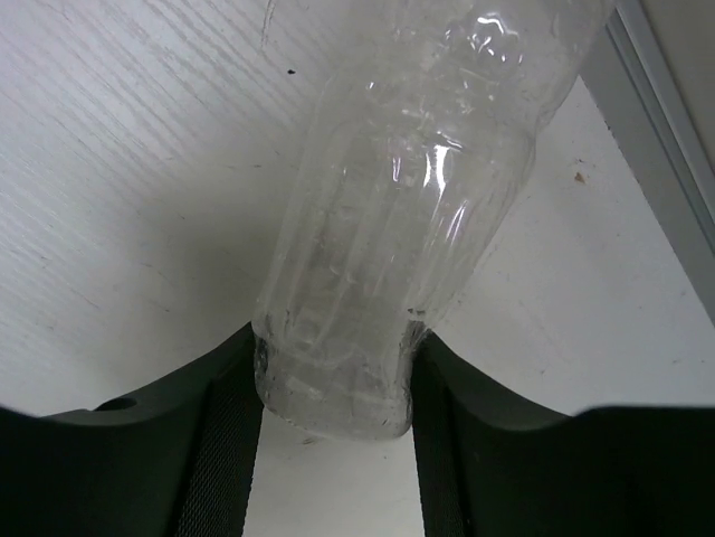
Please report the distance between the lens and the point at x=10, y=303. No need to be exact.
14 cm
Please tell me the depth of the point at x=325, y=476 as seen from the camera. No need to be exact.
19 cm
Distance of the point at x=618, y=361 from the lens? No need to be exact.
22 cm
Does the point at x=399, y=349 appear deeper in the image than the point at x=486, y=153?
no
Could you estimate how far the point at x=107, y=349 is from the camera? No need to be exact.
15 cm
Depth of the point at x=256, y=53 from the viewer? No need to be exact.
13 cm
